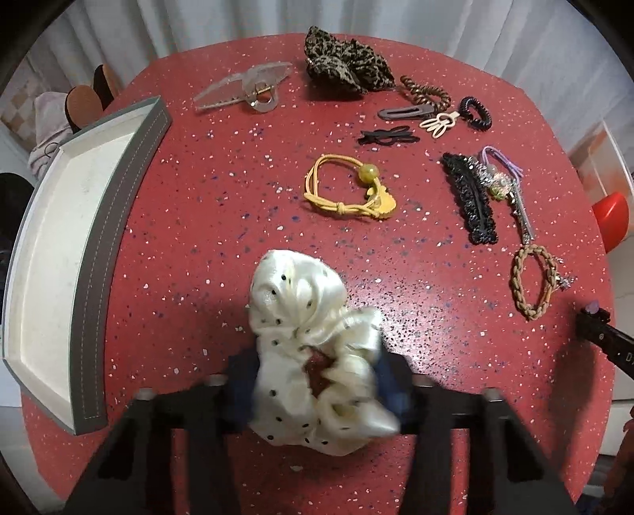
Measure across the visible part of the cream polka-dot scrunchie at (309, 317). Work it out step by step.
Real span ≈ 4.9 cm
Edges: (256, 352), (380, 352)
Apparent span = 380 − 256 = 124 px
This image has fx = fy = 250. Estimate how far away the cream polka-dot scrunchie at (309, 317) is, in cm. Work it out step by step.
Depth = focal length × real span / apparent span = 250 × 4.9 / 124 = 9.9 cm
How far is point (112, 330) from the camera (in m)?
0.113
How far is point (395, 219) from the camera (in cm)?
13.4
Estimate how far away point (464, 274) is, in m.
0.125
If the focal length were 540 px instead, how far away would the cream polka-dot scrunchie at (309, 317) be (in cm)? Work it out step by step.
Depth = focal length × real span / apparent span = 540 × 4.9 / 124 = 21.3 cm
